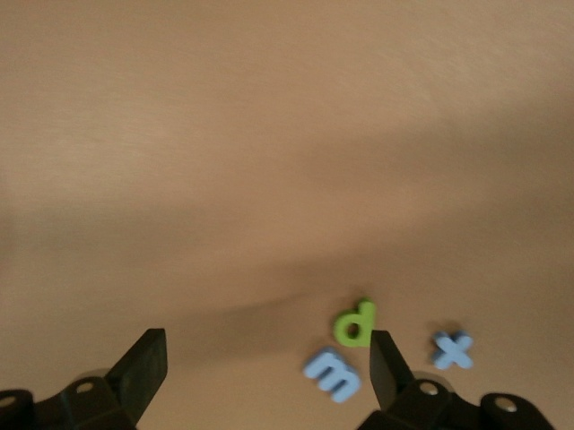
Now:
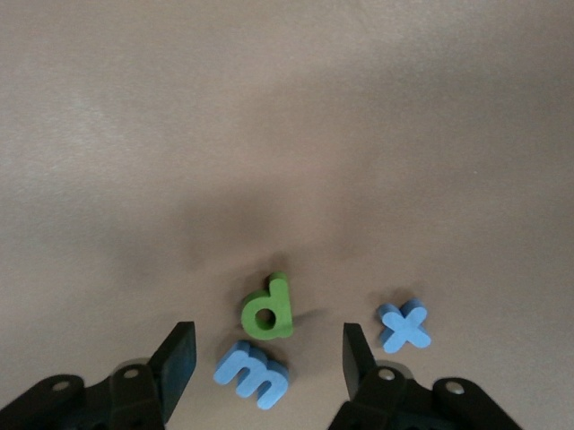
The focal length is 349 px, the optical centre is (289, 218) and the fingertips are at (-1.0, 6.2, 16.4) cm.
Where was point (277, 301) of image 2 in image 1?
[363, 318]
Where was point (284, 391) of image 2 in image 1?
[356, 390]
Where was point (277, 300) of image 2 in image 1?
[363, 317]
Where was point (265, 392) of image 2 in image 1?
[340, 388]
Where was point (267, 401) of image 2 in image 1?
[341, 396]
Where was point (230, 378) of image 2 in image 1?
[316, 373]
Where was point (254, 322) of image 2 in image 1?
[343, 332]
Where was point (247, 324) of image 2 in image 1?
[338, 333]
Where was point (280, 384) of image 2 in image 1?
[353, 383]
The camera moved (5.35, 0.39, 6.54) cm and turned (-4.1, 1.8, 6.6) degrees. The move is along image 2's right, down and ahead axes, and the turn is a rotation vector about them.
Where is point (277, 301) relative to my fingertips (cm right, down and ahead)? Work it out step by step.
Match in image 1: (363, 318)
Lens distortion: small
Corrected for the turn = (363, 318) rotated by (4.1, -1.8, -6.6) degrees = (360, 283)
Disparity in x = 360 − 277 = 83 px
Pixels from centre = 360 − 289 = 71 px
Depth = (focal length × move right − pixels from centre × move ahead) / disparity = (349 × 5.35 − 71 × 6.54) / 83 = (1867.15 − 464.34) / 83 = 1402.81 / 83 = 16.9 cm
Right of the camera = (x − centre x) × depth / focal length = (277 − 289) × 16.9 / 349 = -0.6 cm
Down from the camera = (y − centre y) × depth / focal length = (301 − 218) × 16.9 / 349 = 4.0 cm
Offset = (right, down, depth) − fingertips = (-0.6, 4.0, 16.9) − (-1.0, 6.2, 16.4) = (0.4, -2.2, 0.5) cm
If I closed now, would that point be between the fingertips? no
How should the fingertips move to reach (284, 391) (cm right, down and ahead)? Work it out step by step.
Match in image 1: (356, 390)
Lens distortion: small
Corrected for the turn = (356, 390) rotated by (4.1, -1.8, -6.6) degrees = (360, 351)
Disparity in x = 360 − 284 = 76 px
Pixels from centre = 360 − 289 = 71 px
Depth = (focal length × move right − pixels from centre × move ahead) / disparity = (349 × 5.35 − 71 × 6.54) / 76 = (1867.15 − 464.34) / 76 = 1402.81 / 76 = 18.5 cm
Right of the camera = (x − centre x) × depth / focal length = (284 − 289) × 18.5 / 349 = -0.3 cm
Down from the camera = (y − centre y) × depth / focal length = (391 − 218) × 18.5 / 349 = 9.2 cm
Offset = (right, down, depth) − fingertips = (-0.3, 9.2, 18.5) − (-1.0, 6.2, 16.4) = (0.7, 3.0, 2.1) cm
If I closed now, would that point be between the fingertips? no
